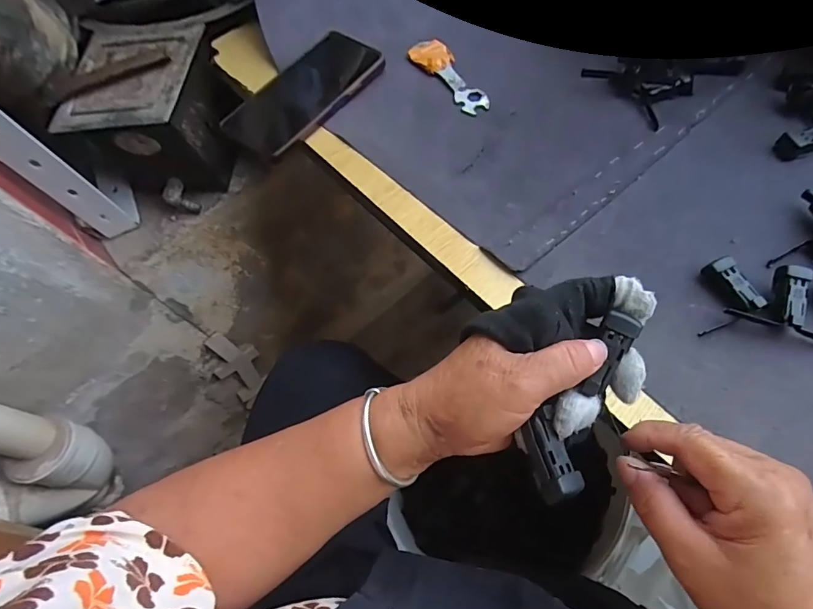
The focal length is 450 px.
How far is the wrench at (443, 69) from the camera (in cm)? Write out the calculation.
Opposite edges: (418, 43), (487, 111)
Real size across the line of sight ≈ 9.7 cm
Size in pixels = √((487 − 418)² + (111 − 43)²) = 97 px
Depth = focal length × real size ÷ size in pixels = 450 × 9.7 ÷ 97 = 45.0 cm
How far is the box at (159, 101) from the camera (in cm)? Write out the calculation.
Opposite edges: (59, 108), (235, 108)
Real size across the line of sight ≈ 20.0 cm
Size in pixels = 235 − 59 = 176 px
Depth = focal length × real size ÷ size in pixels = 450 × 20.0 ÷ 176 = 51.1 cm
